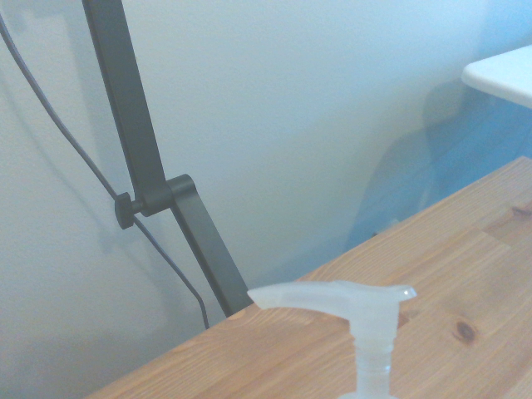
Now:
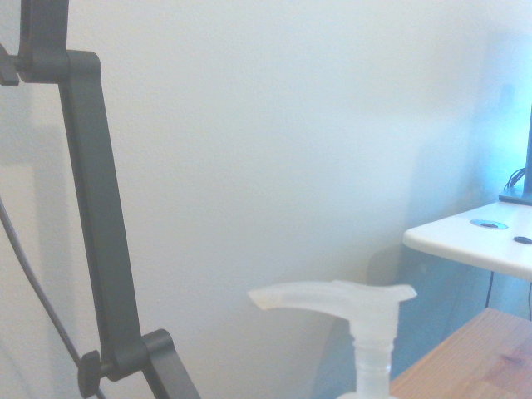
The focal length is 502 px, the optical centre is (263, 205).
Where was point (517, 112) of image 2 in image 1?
out of view
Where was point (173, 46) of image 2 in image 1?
out of view
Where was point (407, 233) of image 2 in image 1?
[467, 68]
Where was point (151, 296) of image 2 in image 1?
[193, 135]
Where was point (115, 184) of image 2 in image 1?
[130, 43]
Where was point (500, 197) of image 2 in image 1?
out of view
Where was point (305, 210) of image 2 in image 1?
[353, 46]
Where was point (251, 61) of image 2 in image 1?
out of view
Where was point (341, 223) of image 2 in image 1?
[395, 57]
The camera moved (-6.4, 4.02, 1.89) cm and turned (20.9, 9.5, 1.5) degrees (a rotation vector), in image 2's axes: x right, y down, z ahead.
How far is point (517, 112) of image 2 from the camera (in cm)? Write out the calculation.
Same point in image 1: out of view, so can't triangulate
Depth by eye ≈ 139.5 cm
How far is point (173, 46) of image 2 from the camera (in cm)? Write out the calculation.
Same point in image 1: out of view, so can't triangulate
Depth by eye ≈ 54.6 cm
